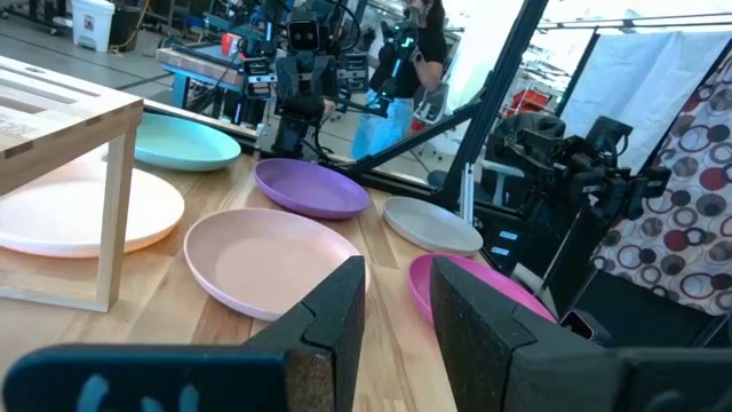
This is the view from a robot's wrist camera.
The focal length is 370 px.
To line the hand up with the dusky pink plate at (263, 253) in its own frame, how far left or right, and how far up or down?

134 mm to the left, then 141 mm down.

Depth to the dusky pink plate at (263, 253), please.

434 mm.

